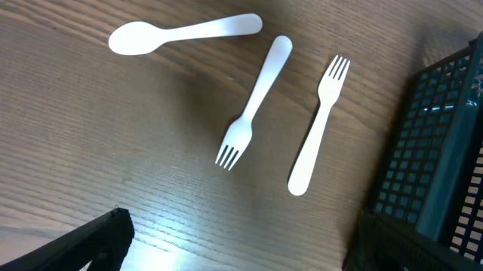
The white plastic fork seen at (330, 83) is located two hundred thirty-three millimetres from the end effector's fingertips.
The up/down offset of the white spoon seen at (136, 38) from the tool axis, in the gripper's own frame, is fifty-two millimetres up.
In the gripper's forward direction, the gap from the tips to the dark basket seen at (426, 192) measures ninety-six millimetres.
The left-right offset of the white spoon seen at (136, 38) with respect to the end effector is one hundred eight millimetres left.
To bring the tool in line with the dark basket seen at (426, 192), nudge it right.
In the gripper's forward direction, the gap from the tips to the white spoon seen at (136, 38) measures one hundred ninety-five millimetres.
